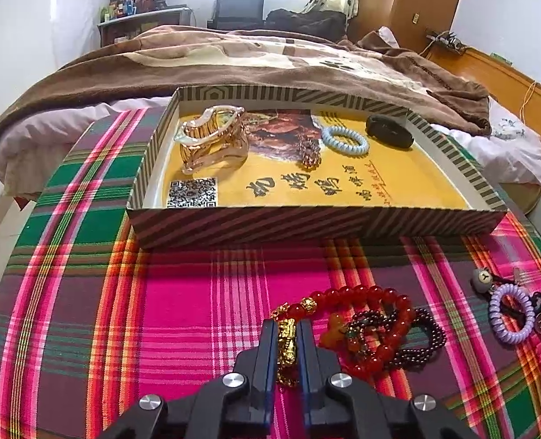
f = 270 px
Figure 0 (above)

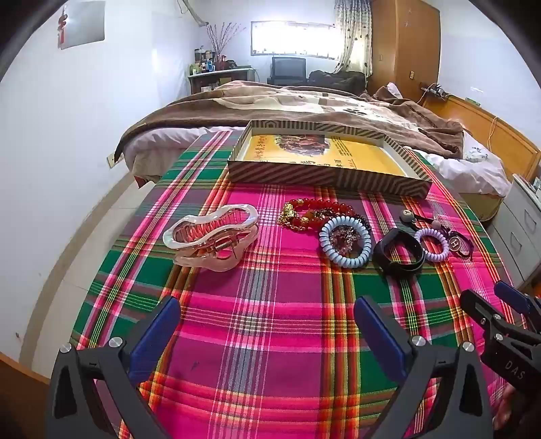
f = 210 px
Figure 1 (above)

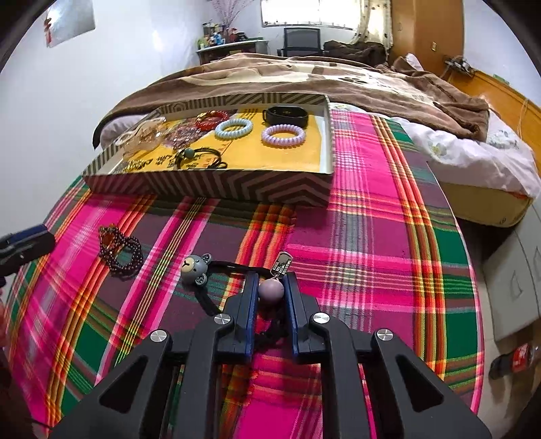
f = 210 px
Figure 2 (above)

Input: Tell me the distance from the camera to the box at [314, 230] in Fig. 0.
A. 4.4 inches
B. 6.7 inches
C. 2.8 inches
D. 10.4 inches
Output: B
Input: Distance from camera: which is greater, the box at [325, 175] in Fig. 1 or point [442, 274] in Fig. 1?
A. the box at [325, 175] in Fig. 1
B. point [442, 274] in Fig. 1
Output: A
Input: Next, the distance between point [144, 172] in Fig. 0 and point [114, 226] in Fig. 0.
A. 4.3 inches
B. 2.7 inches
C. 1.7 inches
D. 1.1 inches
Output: C
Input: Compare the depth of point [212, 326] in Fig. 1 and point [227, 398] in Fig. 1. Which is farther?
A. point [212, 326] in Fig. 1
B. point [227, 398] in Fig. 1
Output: A
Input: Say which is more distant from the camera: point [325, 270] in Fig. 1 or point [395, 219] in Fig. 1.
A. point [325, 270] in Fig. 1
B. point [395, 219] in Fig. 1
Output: B
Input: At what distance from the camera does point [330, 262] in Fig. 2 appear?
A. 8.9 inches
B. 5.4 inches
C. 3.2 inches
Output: B
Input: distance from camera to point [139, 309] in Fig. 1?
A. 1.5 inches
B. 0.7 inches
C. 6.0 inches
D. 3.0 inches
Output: C
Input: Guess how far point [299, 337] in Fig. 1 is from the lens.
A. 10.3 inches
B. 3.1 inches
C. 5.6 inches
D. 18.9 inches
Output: C
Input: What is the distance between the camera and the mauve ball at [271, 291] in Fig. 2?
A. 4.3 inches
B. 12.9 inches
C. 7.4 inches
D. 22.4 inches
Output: A
